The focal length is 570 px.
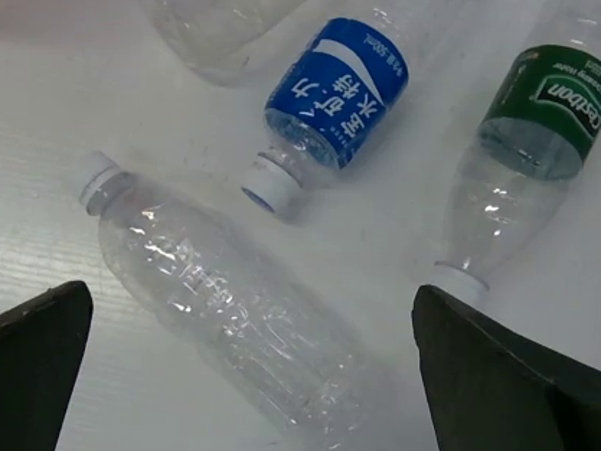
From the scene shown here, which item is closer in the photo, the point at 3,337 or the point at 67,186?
the point at 3,337

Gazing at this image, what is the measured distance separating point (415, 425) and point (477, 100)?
21.5cm

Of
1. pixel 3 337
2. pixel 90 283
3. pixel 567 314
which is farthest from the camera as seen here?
pixel 567 314

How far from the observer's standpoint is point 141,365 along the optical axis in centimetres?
33.4

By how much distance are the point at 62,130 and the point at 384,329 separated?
239 millimetres

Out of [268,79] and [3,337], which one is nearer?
[3,337]

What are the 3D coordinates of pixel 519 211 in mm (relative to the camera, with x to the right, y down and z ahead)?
(136, -9, 359)

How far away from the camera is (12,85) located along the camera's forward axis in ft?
1.169

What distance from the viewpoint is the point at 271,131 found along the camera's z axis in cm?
35.2

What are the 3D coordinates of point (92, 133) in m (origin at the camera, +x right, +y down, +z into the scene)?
(-0.133, -0.059, 0.356)

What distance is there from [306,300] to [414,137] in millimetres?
129

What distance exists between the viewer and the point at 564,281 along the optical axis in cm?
36.9

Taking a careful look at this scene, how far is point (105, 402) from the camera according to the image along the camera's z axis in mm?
328

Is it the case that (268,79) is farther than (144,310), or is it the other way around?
(268,79)

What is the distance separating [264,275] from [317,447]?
0.107 meters

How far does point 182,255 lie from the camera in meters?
0.348

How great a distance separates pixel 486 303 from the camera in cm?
36.1

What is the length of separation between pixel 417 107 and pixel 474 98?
4.1cm

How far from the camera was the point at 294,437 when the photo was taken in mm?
335

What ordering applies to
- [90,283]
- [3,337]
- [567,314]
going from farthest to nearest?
[567,314]
[90,283]
[3,337]

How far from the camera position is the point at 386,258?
0.360m

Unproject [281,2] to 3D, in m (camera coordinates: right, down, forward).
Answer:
(-0.013, -0.148, 0.374)

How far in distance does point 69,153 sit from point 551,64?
295 mm
